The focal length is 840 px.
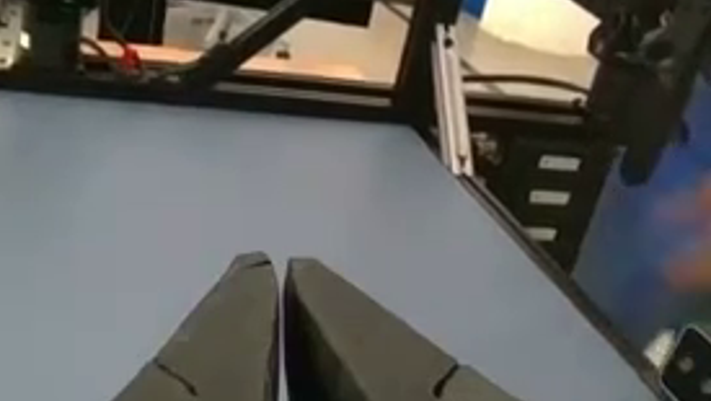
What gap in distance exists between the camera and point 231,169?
23.34 inches

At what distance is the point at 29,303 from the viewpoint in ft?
1.342

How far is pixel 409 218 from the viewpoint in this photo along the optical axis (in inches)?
23.54

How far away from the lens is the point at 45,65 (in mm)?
632

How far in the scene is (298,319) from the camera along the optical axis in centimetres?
9.1

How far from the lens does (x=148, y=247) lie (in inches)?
18.89

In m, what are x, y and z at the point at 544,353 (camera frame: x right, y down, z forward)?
(0.101, 0.084, 0.499)

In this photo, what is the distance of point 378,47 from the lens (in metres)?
0.897

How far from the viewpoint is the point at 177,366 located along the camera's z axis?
7.3cm

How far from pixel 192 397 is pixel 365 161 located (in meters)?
0.595

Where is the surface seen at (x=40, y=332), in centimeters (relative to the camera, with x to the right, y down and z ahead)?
(-15.4, 6.5, 39.3)

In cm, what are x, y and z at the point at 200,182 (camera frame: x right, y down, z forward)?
(-10.7, -1.2, 56.3)

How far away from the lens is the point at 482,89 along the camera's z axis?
0.916 m

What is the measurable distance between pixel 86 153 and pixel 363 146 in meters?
0.226
